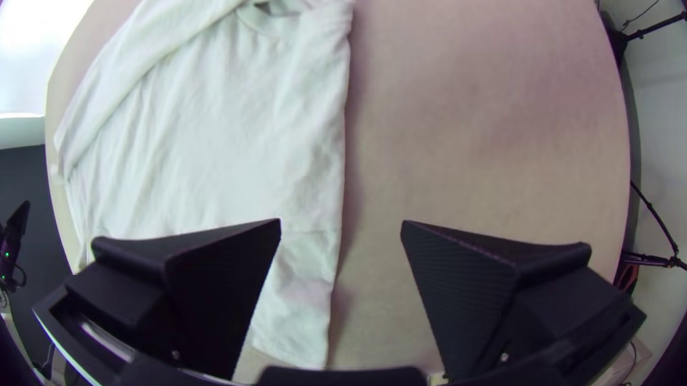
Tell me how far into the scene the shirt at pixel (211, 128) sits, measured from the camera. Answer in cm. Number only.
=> 17.2
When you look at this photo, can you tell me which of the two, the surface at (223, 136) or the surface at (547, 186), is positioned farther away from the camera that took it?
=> surface at (223, 136)
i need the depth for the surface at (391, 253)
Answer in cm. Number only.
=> 16.5
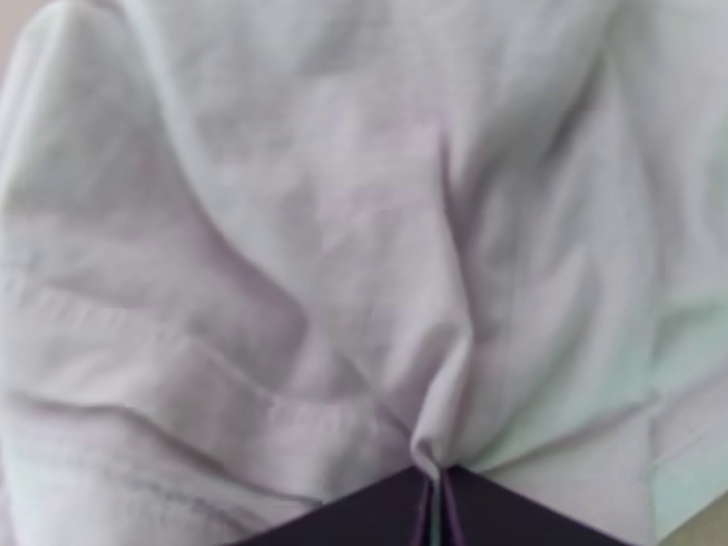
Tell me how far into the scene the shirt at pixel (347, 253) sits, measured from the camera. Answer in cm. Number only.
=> 12.5
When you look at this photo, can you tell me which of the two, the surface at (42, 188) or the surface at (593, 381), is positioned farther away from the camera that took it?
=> surface at (42, 188)
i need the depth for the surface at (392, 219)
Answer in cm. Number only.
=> 12.4
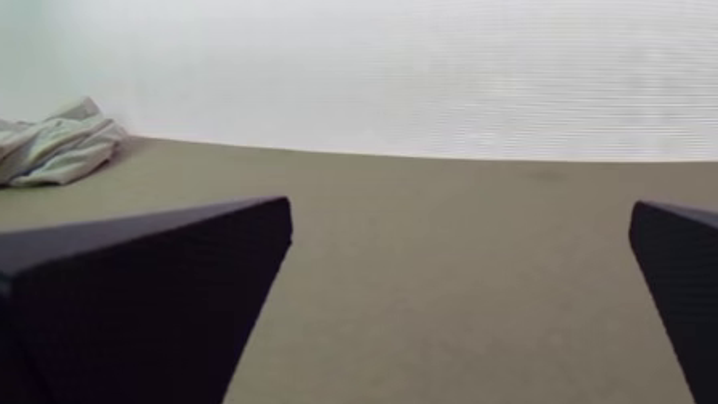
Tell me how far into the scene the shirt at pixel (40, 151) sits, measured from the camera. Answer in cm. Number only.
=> 58.6
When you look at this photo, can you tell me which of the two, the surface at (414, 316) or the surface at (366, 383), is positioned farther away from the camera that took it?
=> surface at (414, 316)
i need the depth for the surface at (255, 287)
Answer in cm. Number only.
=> 10.1
